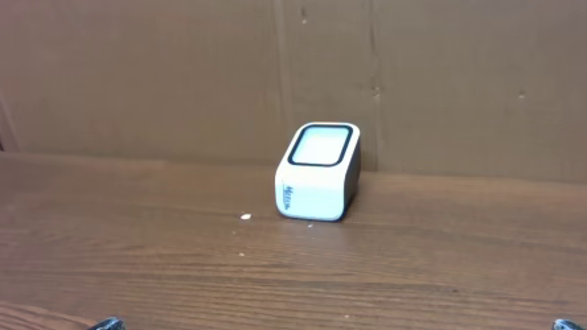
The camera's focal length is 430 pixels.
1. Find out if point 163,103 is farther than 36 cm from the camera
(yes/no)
yes
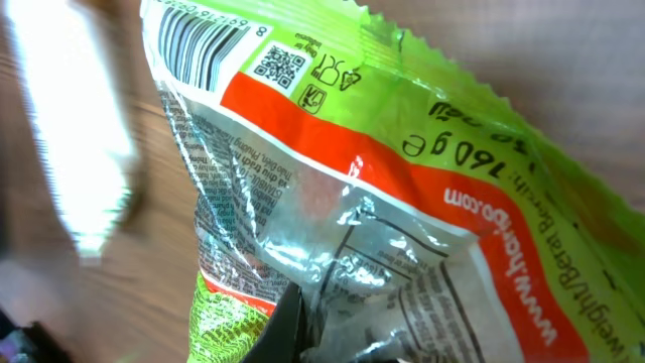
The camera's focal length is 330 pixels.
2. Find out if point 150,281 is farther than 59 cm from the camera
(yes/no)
no
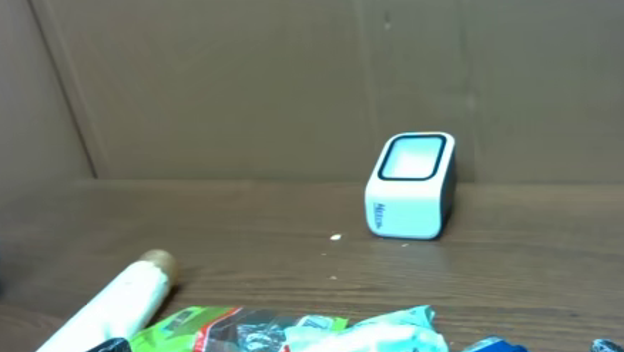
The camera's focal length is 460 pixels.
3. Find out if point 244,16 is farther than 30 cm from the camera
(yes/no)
yes
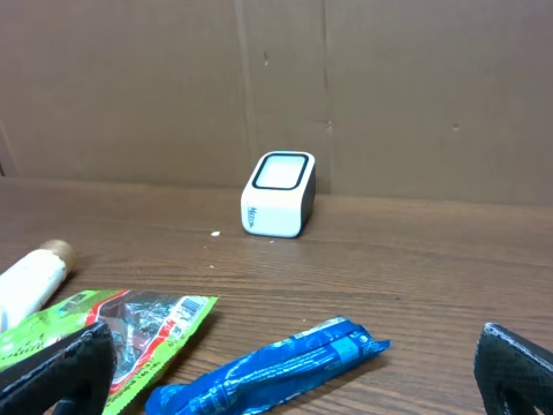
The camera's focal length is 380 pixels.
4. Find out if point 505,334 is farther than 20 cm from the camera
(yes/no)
no
